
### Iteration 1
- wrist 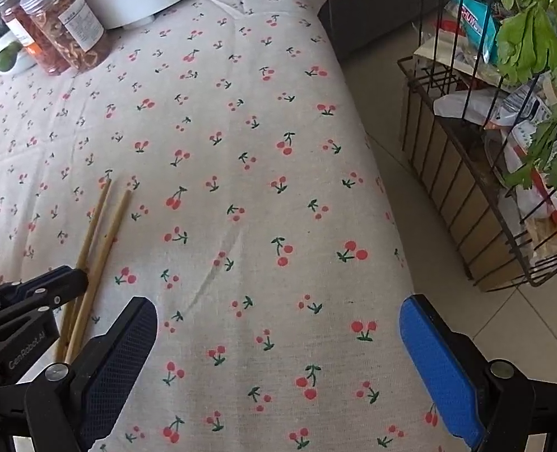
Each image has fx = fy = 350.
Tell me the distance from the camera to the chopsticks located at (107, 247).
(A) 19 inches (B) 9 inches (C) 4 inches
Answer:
B
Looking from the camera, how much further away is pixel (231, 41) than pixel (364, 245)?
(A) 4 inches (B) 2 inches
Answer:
A
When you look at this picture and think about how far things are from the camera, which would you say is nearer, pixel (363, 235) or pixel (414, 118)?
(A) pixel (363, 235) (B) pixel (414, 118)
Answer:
A

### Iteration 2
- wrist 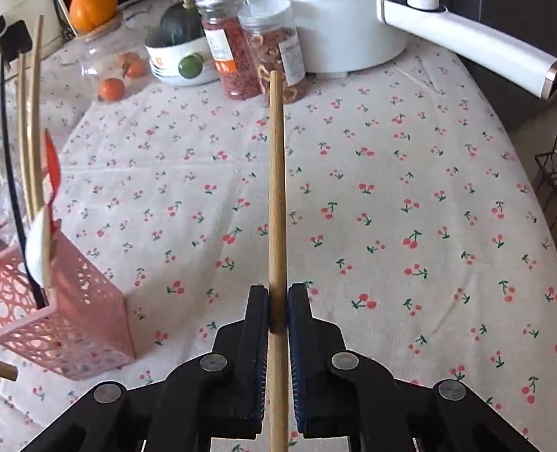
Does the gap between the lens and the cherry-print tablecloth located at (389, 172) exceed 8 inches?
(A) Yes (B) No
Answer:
A
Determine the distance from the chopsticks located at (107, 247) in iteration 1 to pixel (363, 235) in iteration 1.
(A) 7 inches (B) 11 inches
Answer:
A
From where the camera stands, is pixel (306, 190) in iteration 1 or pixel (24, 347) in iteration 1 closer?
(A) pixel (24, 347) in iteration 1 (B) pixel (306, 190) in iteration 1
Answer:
A
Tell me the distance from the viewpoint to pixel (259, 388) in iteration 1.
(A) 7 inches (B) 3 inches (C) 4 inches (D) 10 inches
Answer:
A
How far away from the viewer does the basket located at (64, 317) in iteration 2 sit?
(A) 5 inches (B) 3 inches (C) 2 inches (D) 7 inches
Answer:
D
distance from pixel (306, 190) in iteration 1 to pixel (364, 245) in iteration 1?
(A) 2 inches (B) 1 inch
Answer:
A
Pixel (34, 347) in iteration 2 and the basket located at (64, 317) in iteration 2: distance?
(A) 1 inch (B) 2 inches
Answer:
B
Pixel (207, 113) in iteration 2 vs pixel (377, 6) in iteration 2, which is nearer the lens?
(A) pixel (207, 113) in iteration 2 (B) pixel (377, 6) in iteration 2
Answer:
B
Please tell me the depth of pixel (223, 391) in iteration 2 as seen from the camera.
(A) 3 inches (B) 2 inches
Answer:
A
